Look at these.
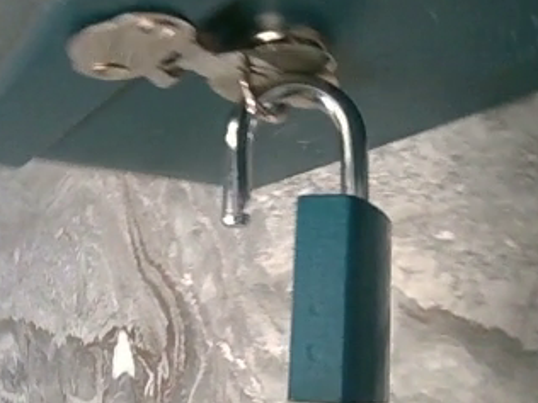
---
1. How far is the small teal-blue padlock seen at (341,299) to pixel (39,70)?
approx. 0.054 meters
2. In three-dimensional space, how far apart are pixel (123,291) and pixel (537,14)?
approx. 0.202 meters
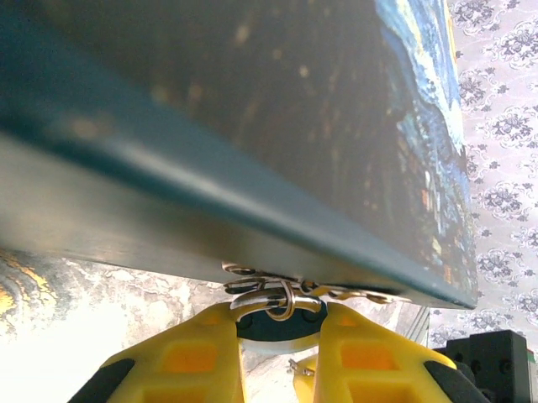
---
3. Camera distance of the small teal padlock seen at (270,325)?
approx. 0.080 meters
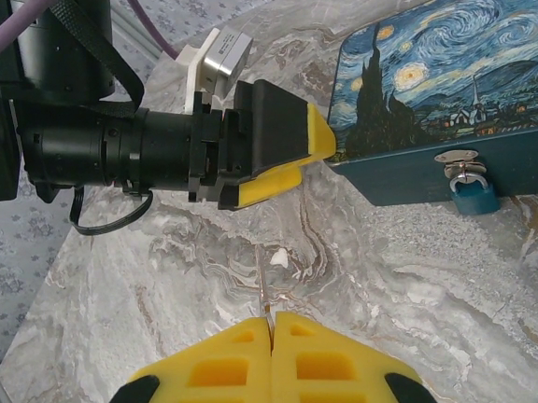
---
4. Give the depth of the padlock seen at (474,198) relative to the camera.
approx. 0.233 meters
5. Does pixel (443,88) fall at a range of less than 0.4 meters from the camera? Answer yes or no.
yes
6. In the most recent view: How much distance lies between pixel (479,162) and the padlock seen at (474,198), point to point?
approx. 0.030 meters
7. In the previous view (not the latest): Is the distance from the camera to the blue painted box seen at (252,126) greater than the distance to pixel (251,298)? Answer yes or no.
no
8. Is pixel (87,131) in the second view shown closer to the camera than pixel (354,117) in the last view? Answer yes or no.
yes
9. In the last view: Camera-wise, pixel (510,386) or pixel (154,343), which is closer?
pixel (510,386)
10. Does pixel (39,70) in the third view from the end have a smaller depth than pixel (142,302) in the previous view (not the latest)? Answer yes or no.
yes
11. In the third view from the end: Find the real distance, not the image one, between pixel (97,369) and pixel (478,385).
approx. 0.192 meters
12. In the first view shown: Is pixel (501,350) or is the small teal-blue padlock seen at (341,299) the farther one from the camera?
pixel (501,350)
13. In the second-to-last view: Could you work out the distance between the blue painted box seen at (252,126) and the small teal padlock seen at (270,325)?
approx. 0.053 meters
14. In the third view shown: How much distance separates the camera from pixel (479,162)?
approx. 0.213 meters
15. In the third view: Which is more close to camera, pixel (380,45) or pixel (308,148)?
pixel (308,148)
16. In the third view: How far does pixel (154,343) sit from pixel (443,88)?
approx. 0.369 meters
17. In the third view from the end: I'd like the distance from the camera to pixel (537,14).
approx. 0.085 meters
